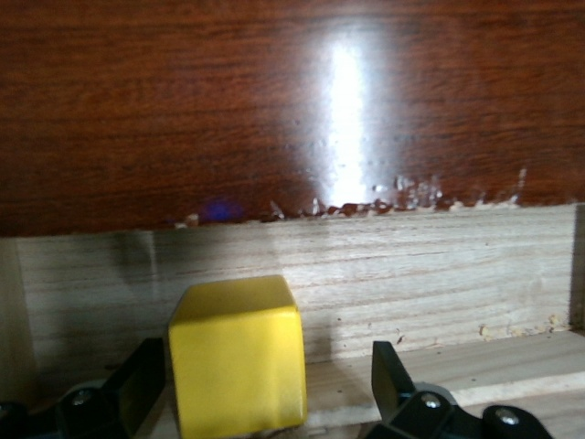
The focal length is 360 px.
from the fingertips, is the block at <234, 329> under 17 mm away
Nope.
